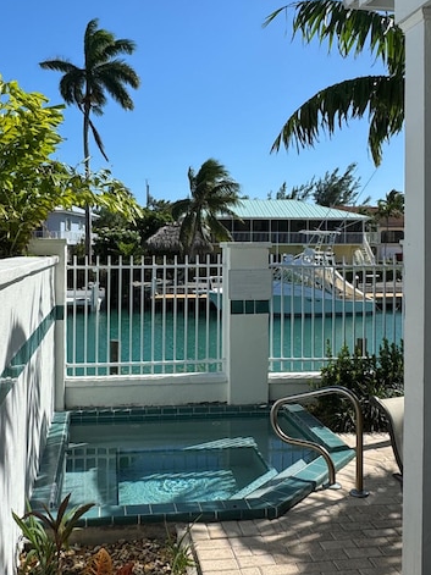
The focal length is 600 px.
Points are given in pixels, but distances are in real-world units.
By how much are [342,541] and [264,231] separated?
4218 cm

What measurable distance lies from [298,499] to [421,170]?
3383mm

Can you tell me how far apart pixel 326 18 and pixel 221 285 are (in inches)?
147

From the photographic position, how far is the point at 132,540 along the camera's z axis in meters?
4.42

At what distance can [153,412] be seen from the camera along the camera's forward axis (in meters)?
7.68

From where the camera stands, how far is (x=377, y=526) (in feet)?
15.0

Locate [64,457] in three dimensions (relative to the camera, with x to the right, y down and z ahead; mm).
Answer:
(-1522, 1688, 6072)

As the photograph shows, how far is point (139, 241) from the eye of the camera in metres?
36.5

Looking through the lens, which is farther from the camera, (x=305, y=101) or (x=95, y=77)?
(x=95, y=77)

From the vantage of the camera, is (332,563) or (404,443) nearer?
(404,443)

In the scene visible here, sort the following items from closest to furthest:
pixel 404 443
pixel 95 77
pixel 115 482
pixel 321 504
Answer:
pixel 404 443
pixel 321 504
pixel 115 482
pixel 95 77

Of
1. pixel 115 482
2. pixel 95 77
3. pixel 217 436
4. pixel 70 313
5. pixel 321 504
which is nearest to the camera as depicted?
pixel 321 504

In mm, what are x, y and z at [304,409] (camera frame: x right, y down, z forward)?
(1068, 1464, 7476)

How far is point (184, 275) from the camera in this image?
8.04 metres

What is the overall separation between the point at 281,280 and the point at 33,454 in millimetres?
4686

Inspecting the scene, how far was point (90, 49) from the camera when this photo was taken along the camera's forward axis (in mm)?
30299

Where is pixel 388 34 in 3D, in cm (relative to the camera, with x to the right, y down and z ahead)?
(216, -316, 741)

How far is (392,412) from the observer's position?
12.2ft

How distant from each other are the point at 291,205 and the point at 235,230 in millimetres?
5020

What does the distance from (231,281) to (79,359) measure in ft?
15.0

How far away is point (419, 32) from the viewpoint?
238 centimetres

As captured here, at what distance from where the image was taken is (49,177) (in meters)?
5.86

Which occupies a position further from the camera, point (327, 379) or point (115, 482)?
point (327, 379)
